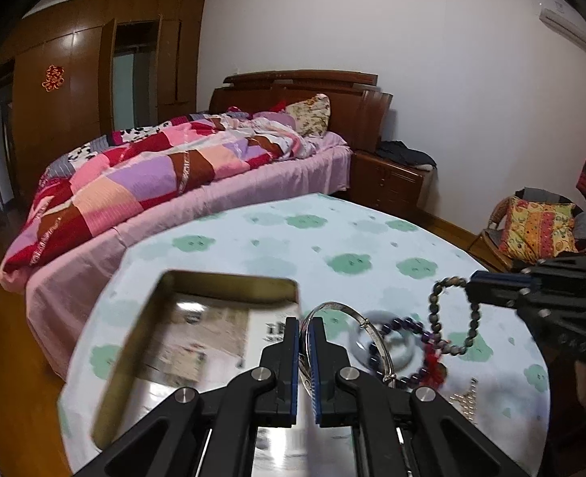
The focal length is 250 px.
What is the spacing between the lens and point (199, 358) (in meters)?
0.197

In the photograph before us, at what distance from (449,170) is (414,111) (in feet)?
1.639

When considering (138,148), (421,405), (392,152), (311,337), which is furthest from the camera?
(392,152)

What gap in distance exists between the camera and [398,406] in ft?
0.195

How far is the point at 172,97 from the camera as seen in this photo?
8.546ft

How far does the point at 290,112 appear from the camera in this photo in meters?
1.710

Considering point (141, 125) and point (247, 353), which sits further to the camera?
point (141, 125)

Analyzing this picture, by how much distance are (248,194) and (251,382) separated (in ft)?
3.262

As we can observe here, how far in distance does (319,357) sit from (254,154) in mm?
1195

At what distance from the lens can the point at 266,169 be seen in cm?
114.6

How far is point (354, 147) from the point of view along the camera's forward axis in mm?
1650

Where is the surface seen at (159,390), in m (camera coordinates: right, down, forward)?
(-0.116, 0.126, 0.160)

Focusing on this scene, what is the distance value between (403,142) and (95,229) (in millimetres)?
1915

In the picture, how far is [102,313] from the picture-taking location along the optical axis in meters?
0.219

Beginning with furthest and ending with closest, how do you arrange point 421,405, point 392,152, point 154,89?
1. point 154,89
2. point 392,152
3. point 421,405

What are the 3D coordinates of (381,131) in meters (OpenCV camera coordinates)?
(0.617, -0.769, 1.571)

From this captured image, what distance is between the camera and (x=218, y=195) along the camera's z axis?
0.922m

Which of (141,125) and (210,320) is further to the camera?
(141,125)

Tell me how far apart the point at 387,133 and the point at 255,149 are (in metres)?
1.098

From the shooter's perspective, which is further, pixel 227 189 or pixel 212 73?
pixel 212 73

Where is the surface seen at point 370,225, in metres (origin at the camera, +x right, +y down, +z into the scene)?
(0.135, -0.024, 0.421)

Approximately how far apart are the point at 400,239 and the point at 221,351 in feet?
1.061

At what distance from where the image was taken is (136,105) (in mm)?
2714
